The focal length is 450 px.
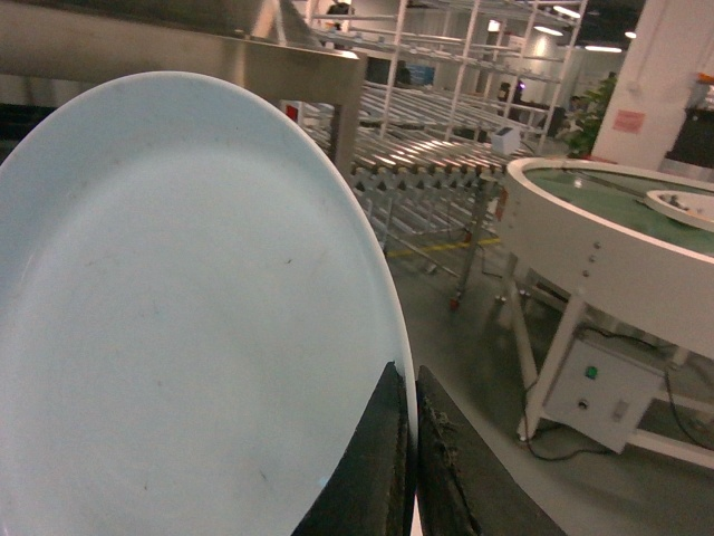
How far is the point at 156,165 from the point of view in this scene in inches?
5.55

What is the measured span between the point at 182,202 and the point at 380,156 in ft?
6.194

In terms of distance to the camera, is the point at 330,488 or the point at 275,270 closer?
the point at 330,488

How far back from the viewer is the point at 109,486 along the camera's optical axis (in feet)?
0.445

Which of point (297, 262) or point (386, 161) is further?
point (386, 161)

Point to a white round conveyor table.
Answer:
[614,246]

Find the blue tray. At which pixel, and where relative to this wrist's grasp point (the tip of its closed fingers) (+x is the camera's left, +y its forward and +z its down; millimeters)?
[190, 324], offset (60, 31, -9)

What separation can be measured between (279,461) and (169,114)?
0.104 metres

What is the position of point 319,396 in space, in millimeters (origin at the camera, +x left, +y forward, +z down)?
(11, 107, 28)

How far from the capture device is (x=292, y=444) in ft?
0.371

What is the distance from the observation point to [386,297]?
3.85 inches

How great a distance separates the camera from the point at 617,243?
1.239m

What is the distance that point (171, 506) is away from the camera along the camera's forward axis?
12.6 cm

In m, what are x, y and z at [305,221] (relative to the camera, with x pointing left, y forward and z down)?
(0.015, 0.117, -0.015)

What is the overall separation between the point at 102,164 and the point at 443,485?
0.143 metres

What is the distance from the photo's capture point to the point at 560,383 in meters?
1.475

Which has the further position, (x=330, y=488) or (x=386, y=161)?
(x=386, y=161)

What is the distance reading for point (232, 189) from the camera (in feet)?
0.420

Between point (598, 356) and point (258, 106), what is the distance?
1499 millimetres
